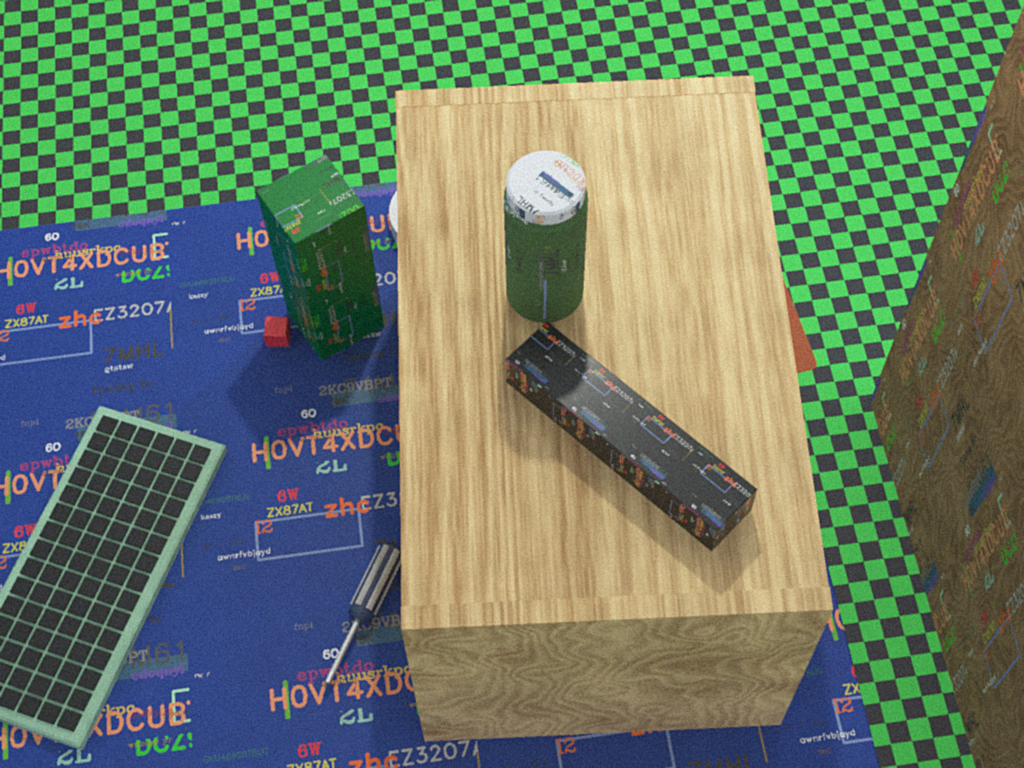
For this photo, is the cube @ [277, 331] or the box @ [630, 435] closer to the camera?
the box
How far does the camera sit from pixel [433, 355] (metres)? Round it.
1.2 m
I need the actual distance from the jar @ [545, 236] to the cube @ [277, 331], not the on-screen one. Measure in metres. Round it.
0.5 m
